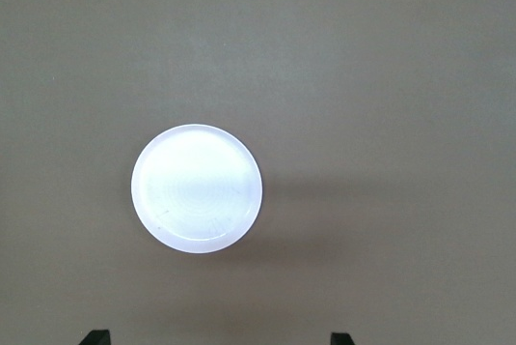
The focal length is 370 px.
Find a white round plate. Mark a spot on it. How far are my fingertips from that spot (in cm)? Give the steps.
Where the fingertips would meet: pixel (223, 341), depth ≈ 16.4 cm
White round plate: pixel (198, 185), depth ≈ 53.8 cm
Forward = object depth − fingertip depth = 53.8 − 16.4 = 37.4 cm
Right of the fingertips ≈ -6.1 cm
Down from the fingertips ≈ -8.9 cm
Straight-line distance = √(forward² + right² + down²) = √(37.4² + (-6.1)² + (-8.9)²) = 38.9 cm
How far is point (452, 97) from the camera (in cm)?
51.3
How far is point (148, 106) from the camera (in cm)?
51.9
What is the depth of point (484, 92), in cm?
51.1
